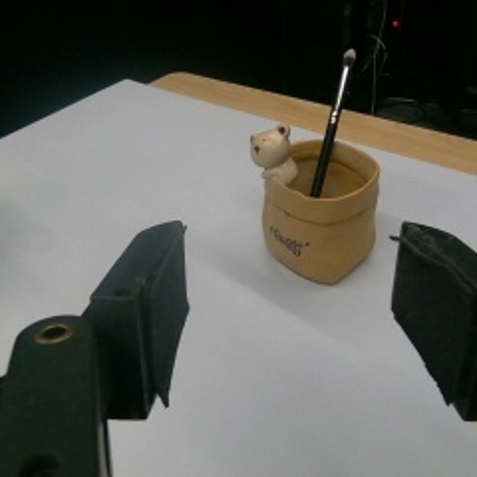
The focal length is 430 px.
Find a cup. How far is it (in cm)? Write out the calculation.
Pixel: (317, 227)
Edges: (263, 206), (374, 216)
Size in the image = √((374 − 263)² + (216 − 206)²) = 111 px
Actual size ≈ 7.6 cm
Distance from the camera = focal length × actual size / size in the image = 430 × 7.6 / 111 = 29.4 cm
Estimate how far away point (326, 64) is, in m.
1.565
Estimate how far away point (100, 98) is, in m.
0.620
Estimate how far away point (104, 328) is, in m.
0.071
